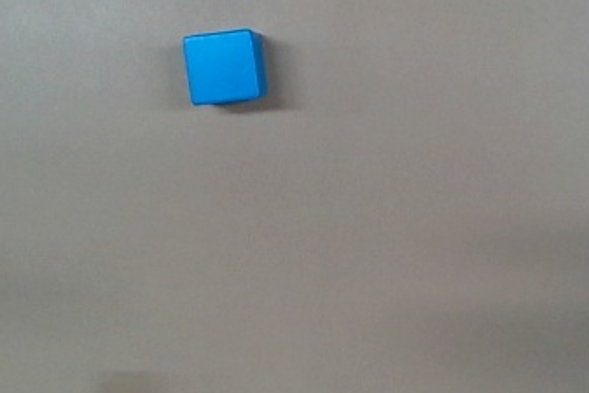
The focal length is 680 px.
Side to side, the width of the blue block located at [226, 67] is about 0.055 m.
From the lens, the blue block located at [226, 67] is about 0.479 m away.
